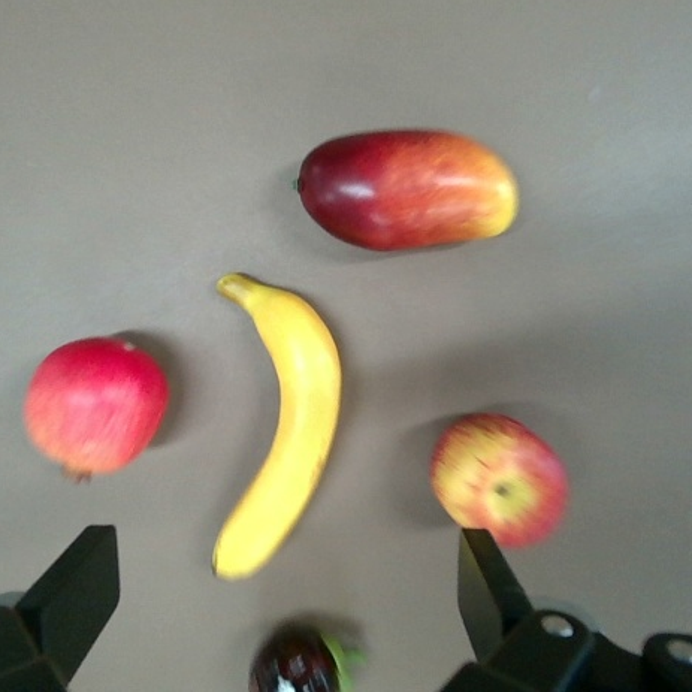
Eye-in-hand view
Q1. To avoid crossing, the arm entering from the image's left edge should take which object, the apple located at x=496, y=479 or the larger plain red fruit located at x=96, y=404?
A1. the larger plain red fruit

Q2. In the camera image, which way should you move to go from the larger plain red fruit located at x=96, y=404 toward the banana, left or right?
A2. right

Q3. A scan reads the image's pixels row by row starting from the top. Which does it reach first, the banana or the apple?
A3. the banana

Q4. Which direction of camera yaw, right or left, would bring the apple closer to the middle of the image?
A4. right

